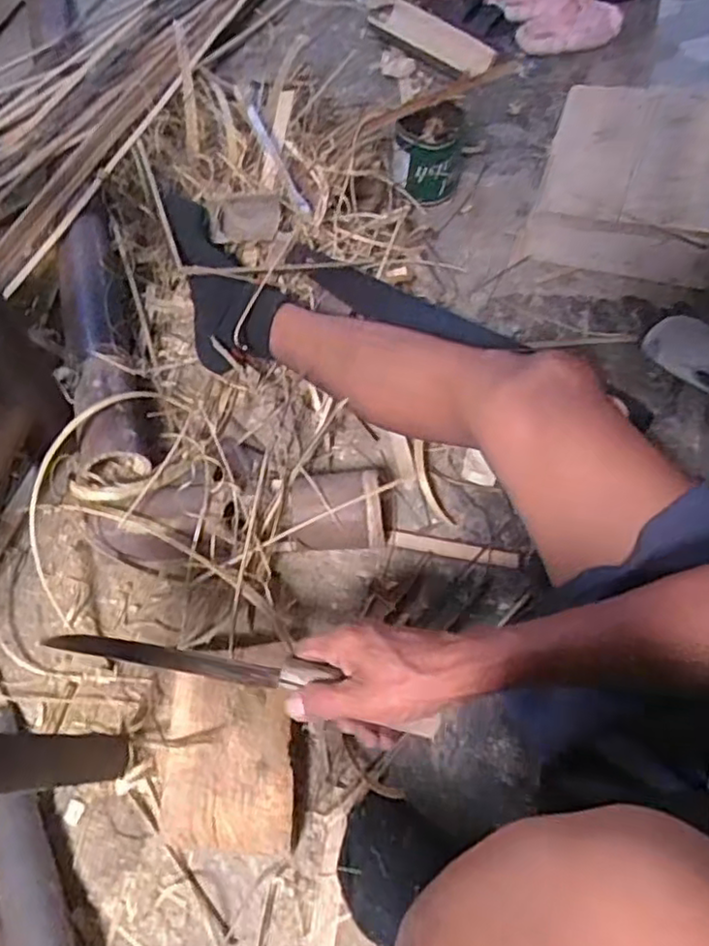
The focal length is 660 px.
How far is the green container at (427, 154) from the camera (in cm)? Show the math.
Endpoints: (429, 107), (428, 207)
Physical size ≈ 14.7 cm
Size in pixels = √((429 − 428)² + (207 − 107)²) = 100 px
Distance = focal length × physical size / size in pixels = 660 × 14.7 / 100 = 97.0 cm
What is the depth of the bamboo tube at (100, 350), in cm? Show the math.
Endpoints: (88, 206), (120, 454)
Physical size ≈ 31.3 cm
Size in pixels = √((120 − 88)² + (454 − 206)²) = 250 px
Distance = focal length × physical size / size in pixels = 660 × 31.3 / 250 = 82.6 cm
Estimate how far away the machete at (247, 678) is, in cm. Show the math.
Endpoints: (54, 637), (439, 729)
Physical size ≈ 30.5 cm
Size in pixels = √((439 − 54)² + (729 − 637)²) = 396 px
Distance = focal length × physical size / size in pixels = 660 × 30.5 / 396 = 50.8 cm
